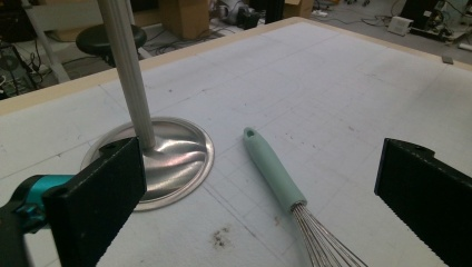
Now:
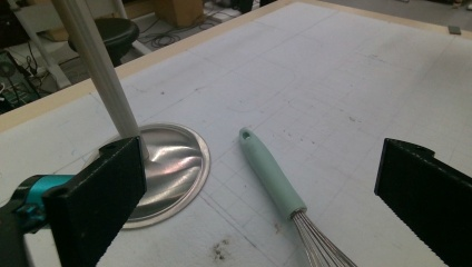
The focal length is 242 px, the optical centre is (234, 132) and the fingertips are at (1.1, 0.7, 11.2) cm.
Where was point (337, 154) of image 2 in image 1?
[337, 158]
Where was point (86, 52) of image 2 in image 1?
[117, 46]
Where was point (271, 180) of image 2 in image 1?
[273, 175]
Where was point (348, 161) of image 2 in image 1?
[347, 166]
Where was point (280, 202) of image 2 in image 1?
[281, 196]
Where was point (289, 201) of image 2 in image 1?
[291, 195]
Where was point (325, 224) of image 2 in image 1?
[323, 220]
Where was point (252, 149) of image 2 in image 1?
[256, 146]
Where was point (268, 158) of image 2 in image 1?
[271, 155]
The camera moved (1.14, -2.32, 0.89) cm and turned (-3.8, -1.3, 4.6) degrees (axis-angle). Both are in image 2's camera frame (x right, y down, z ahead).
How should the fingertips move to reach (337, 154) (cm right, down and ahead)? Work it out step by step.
Match in image 1: (337, 158)
Lens distortion: small
Without the rotation = (337, 158) rotated by (3.8, 1.3, -4.6) degrees = (344, 133)
Parallax in y = 133 - 154 = -21 px
Pixels from centre = 133 - 132 = 1 px
Depth = (focal length * move down - pixels from centre * move ahead) / parallax = (242 * (-2.32) - 1 * 0.89) / (-21) = (-561.44 - 0.89) / (-21) = -562.33 / (-21) = 26.8 cm
Right of the camera = (x - centre x) * depth / focal length = (337 - 234) * 26.8 / 242 = 11.4 cm
Down from the camera = (y - centre y) * depth / focal length = (154 - 132) * 26.8 / 242 = 2.4 cm
From the fingertips = (right, down, depth) - fingertips = (11.4, 2.4, 26.8) - (1.1, 0.7, 11.2) = (10.3, 1.7, 15.6) cm
Between the fingers? no
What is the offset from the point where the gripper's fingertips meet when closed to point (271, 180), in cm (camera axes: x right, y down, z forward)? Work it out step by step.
Match in image 1: (273, 175)
Lens distortion: small
Without the rotation = (273, 175) rotated by (3.8, 1.3, -4.6) degrees = (281, 155)
Parallax in y = 155 - 180 = -25 px
Pixels from centre = 155 - 132 = 23 px
Depth = (focal length * move down - pixels from centre * move ahead) / parallax = (242 * (-2.32) - 23 * 0.89) / (-25) = (-561.44 - 20.47) / (-25) = -581.91 / (-25) = 23.3 cm
Right of the camera = (x - centre x) * depth / focal length = (271 - 234) * 23.3 / 242 = 3.6 cm
Down from the camera = (y - centre y) * depth / focal length = (180 - 132) * 23.3 / 242 = 4.6 cm
From the fingertips = (right, down, depth) - fingertips = (3.6, 4.6, 23.3) - (1.1, 0.7, 11.2) = (2.5, 3.9, 12.1) cm
Between the fingers? no
